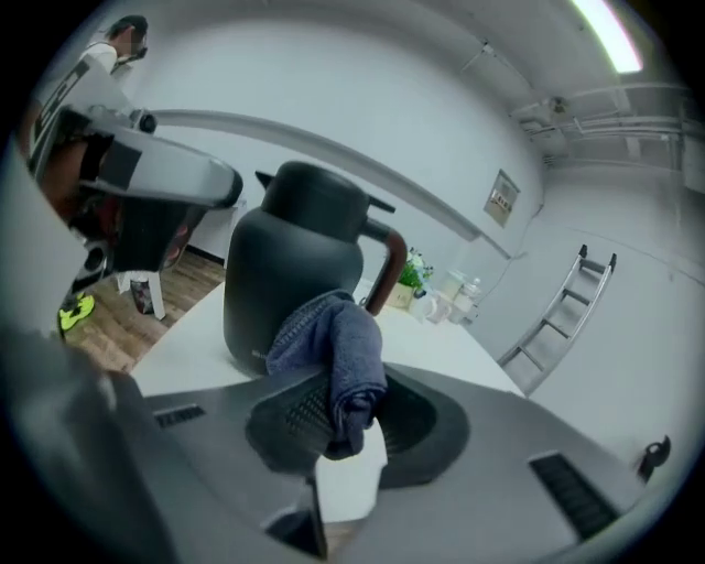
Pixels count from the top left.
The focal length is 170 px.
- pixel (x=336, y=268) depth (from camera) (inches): 5.1
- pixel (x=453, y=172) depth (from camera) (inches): 50.5
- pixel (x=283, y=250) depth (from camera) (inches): 4.5
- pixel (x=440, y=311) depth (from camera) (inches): 20.0
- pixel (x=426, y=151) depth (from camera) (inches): 47.0
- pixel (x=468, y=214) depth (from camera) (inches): 57.2
